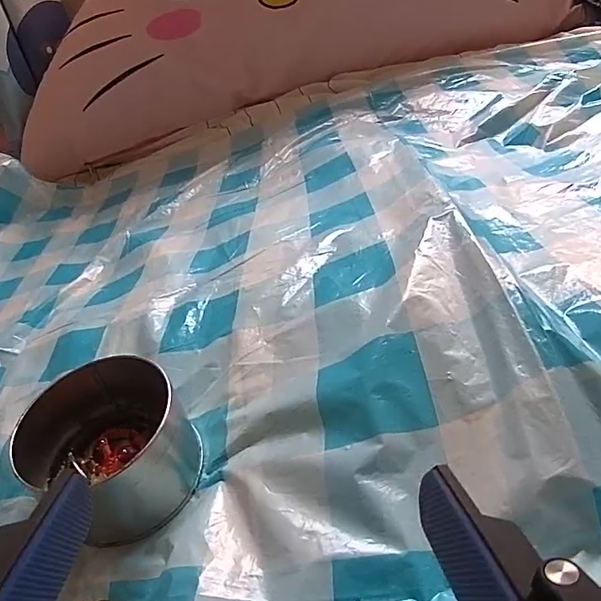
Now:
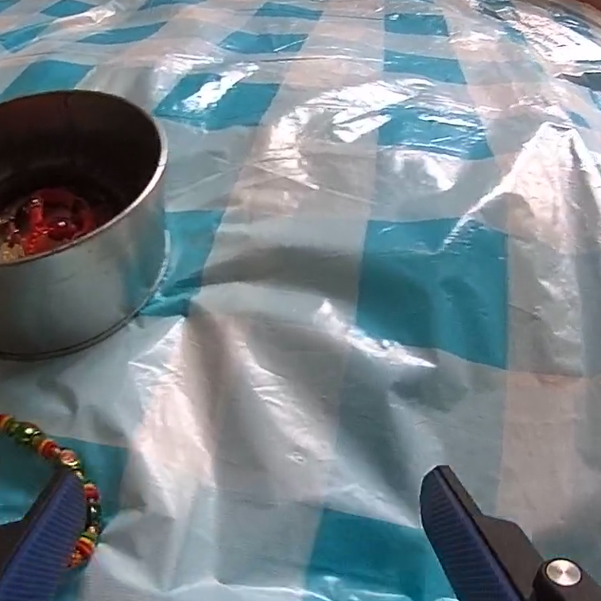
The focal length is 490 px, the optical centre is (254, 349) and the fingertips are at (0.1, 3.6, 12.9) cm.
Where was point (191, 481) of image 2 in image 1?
[246, 573]
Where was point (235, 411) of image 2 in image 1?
[264, 524]
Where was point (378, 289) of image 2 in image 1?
[332, 414]
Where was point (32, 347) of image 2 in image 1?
[134, 532]
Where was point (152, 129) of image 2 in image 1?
[158, 371]
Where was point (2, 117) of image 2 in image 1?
[57, 393]
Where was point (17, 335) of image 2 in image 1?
[122, 528]
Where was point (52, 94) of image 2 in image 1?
[84, 367]
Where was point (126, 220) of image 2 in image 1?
[161, 435]
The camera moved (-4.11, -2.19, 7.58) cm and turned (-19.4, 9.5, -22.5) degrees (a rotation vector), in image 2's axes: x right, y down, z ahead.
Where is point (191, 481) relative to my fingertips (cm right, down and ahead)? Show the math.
Match in image 1: (246, 573)
Lens distortion: too large to triangulate
Depth by eye ≈ 13.0 cm
Right of the camera = (x − centre x) × depth ÷ focal length = (191 − 254) × 13.0 ÷ 490 = -1.7 cm
Down from the camera = (y − centre y) × depth ÷ focal length = (481 − 349) × 13.0 ÷ 490 = 3.5 cm
Offset = (right, down, depth) − fingertips = (-1.7, 3.5, 13.0) − (0.1, 3.6, 12.9) = (-1.8, -0.1, 0.1) cm
Between the fingers? yes
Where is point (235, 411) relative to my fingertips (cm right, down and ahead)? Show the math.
Match in image 1: (264, 524)
Lens distortion: small
Without the rotation = (264, 524) rotated by (19.4, -9.5, 22.5) degrees = (151, 332)
Parallax in x = 151 − 235 = -84 px
Pixels from centre = 151 − 254 = -103 px
Depth = (focal length × move right − pixels from centre × move ahead) ÷ parallax = (490 × (-4.11) − (-103) × 7.58) ÷ (-84) = (-2013.9 − (-780.74)) ÷ (-84) = -1233.16 ÷ (-84) = 14.7 cm
Right of the camera = (x − centre x) × depth ÷ focal length = (235 − 254) × 14.7 ÷ 490 = -0.6 cm
Down from the camera = (y − centre y) × depth ÷ focal length = (411 − 349) × 14.7 ÷ 490 = 1.9 cm
Offset = (right, down, depth) − fingertips = (-0.6, 1.9, 14.7) − (0.1, 3.6, 12.9) = (-0.7, -1.7, 1.8) cm
Between the fingers? no
